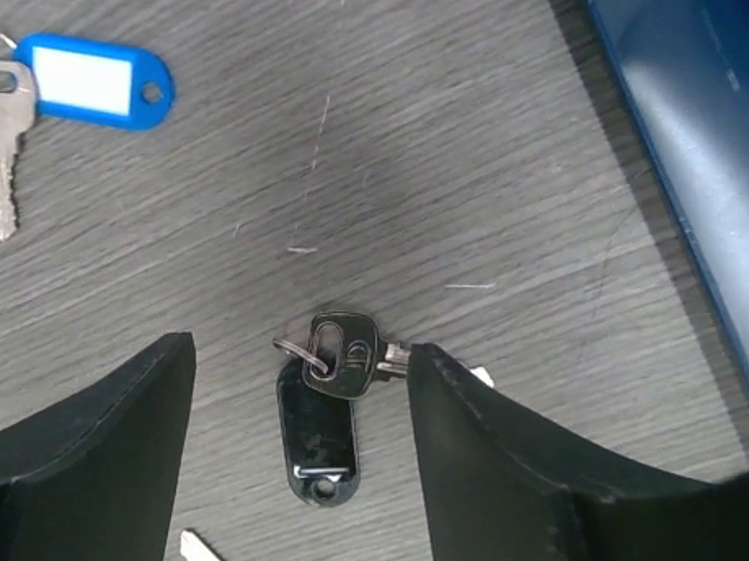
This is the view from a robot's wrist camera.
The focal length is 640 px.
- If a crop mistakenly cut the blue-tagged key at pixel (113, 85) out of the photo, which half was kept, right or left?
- Right
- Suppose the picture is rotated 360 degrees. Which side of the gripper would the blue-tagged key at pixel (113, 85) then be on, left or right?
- Left
